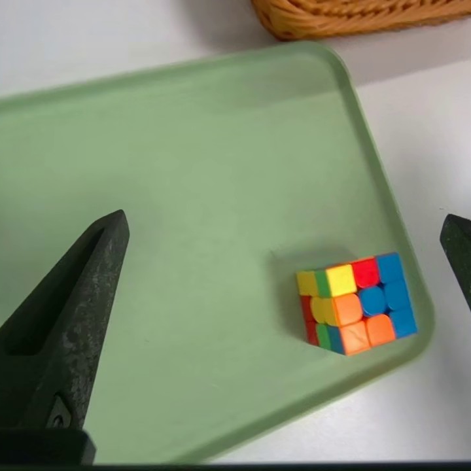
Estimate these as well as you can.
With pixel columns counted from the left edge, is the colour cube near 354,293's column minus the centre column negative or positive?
positive
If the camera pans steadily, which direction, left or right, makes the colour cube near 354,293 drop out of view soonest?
left
